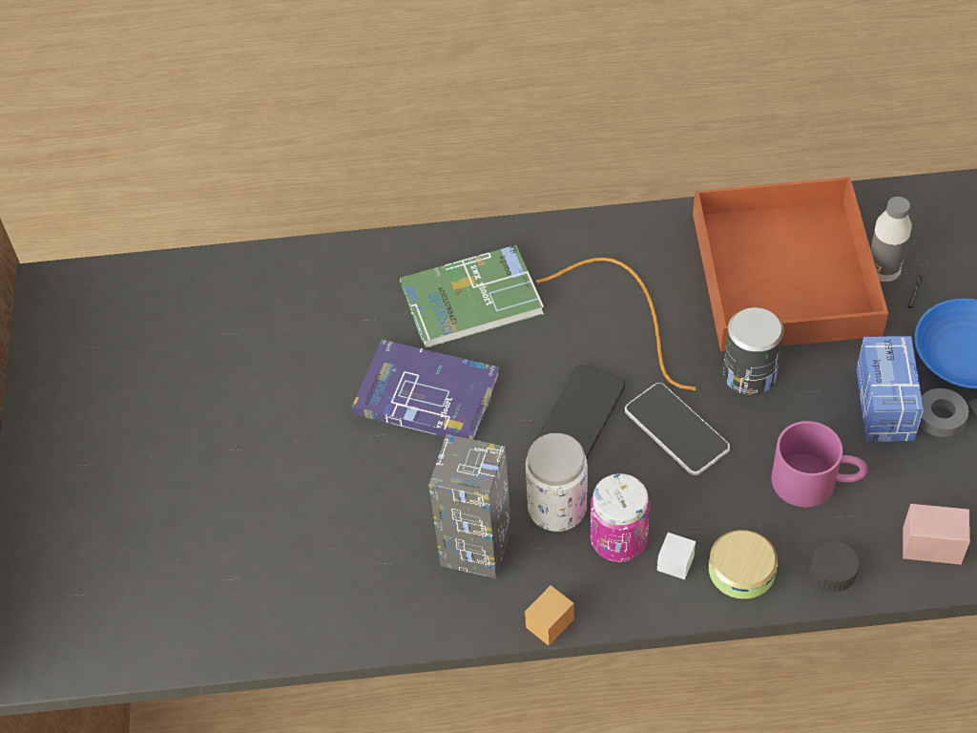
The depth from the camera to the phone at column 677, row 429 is 7.3 feet.
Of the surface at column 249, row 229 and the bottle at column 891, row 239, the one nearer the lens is the bottle at column 891, row 239.
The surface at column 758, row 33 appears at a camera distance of 12.6 feet.
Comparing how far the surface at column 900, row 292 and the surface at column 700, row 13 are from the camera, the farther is the surface at column 700, row 13.
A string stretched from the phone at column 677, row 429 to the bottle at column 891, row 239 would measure 1.3 feet.
